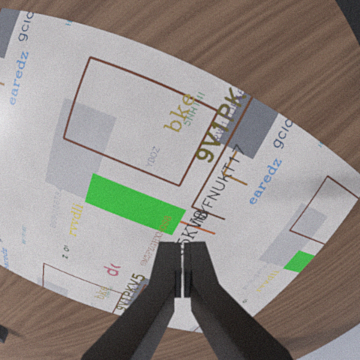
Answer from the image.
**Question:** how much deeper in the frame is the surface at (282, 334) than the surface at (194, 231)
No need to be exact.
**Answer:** 8 centimeters

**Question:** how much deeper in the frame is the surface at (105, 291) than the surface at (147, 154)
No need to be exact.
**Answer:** 5 centimeters

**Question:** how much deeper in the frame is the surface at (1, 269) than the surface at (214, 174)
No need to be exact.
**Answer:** 4 centimeters

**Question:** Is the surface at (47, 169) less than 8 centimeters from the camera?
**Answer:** no

